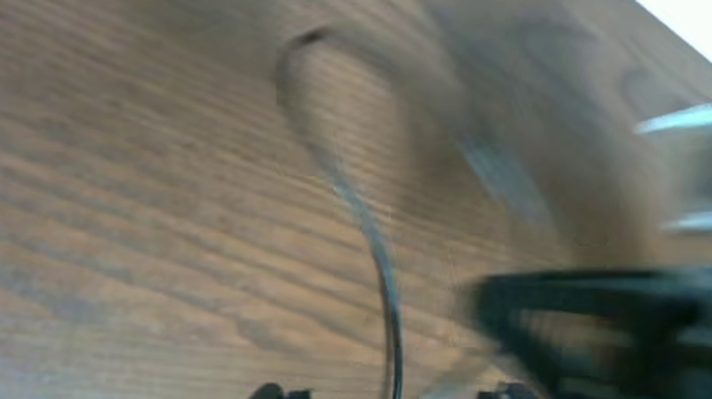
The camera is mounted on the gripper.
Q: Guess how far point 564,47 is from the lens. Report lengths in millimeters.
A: 450 mm
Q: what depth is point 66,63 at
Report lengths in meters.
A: 0.259 m
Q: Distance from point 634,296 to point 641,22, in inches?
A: 16.4 in
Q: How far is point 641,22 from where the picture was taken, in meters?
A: 0.516 m
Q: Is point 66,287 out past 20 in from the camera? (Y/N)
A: N
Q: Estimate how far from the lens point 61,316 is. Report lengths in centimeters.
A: 24.6 cm
